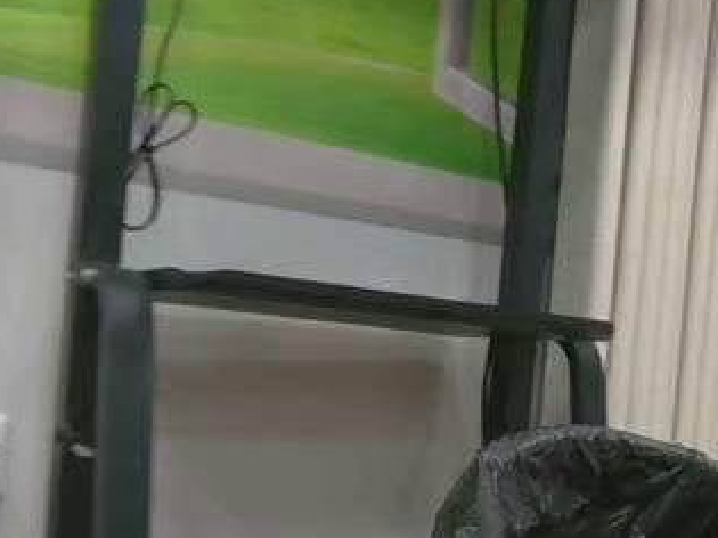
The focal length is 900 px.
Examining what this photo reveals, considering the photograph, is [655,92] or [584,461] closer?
[584,461]

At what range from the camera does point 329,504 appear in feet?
3.603

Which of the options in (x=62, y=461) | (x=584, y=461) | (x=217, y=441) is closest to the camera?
(x=584, y=461)

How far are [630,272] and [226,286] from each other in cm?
62.1

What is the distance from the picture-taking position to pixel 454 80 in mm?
1208

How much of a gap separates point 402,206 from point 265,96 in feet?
0.720

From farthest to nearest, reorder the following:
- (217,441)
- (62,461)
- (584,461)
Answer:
(217,441)
(62,461)
(584,461)

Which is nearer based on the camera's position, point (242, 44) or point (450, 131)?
point (242, 44)

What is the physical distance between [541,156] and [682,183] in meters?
0.224

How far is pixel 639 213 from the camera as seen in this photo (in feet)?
3.809

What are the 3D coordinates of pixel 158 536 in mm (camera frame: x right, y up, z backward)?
(-227, -303, -994)

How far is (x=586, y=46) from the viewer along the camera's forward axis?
121.4cm

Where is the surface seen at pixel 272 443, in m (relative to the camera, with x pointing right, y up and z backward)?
(-0.103, -0.210, -1.064)

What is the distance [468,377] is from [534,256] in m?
0.200

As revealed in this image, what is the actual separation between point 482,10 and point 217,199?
45.6cm

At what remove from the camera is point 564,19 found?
113.6 centimetres

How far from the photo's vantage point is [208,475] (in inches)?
40.38

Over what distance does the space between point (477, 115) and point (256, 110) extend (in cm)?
31.5

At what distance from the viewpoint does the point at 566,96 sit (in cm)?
118.4

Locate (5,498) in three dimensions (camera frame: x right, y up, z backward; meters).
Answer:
(-0.366, -0.238, -0.920)

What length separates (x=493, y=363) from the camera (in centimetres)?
110.8

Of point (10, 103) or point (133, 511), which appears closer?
point (133, 511)

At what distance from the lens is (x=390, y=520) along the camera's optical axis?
113.9cm
